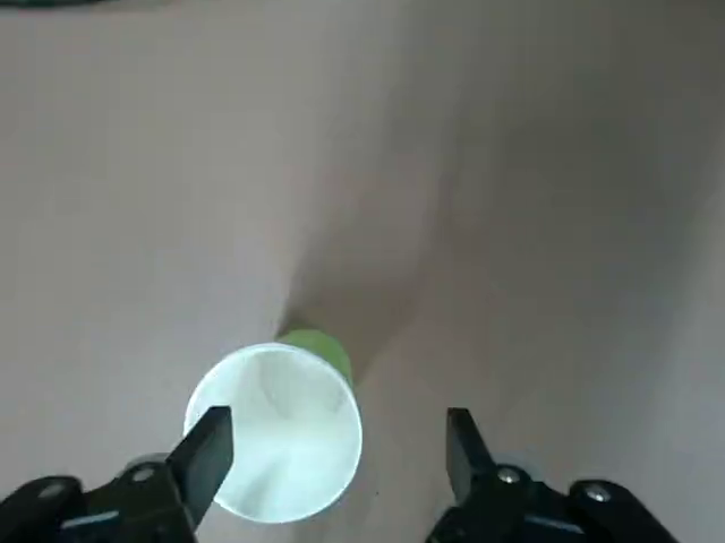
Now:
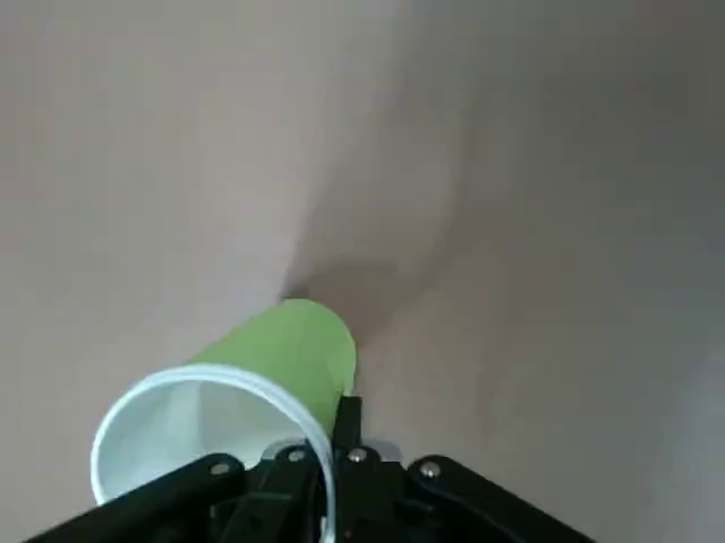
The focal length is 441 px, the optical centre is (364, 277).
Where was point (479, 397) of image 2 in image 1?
[427, 404]
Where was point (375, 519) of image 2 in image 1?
on the gripper
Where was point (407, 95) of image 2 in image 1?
[367, 143]
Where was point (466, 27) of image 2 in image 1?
[417, 89]
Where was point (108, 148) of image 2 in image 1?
[99, 177]
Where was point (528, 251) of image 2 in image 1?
[468, 277]
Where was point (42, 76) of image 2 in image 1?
[41, 111]
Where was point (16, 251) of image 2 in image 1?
[5, 267]
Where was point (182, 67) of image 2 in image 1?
[172, 109]
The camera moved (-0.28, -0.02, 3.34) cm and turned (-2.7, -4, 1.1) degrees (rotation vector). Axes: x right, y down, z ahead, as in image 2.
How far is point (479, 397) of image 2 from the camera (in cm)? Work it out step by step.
Match in image 1: (427, 404)
Lens distortion: small
Corrected for the turn = (427, 404) rotated by (2.7, 4, -1.1) degrees = (460, 382)
Disparity in x = 460 − 479 = -19 px
Pixels from centre = 460 − 364 = 96 px
Depth = (focal length × move right − pixels from centre × move ahead) / disparity = (441 × (-0.28) − 96 × 3.34) / (-19) = (-123.48 − 320.64) / (-19) = -444.12 / (-19) = 23.4 cm
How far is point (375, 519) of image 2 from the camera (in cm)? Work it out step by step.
Match in image 1: it moves with the camera, so can't triangulate
Depth ≈ 7.8 cm
